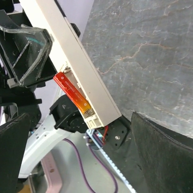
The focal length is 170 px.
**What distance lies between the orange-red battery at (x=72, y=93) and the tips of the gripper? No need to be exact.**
0.02 m.

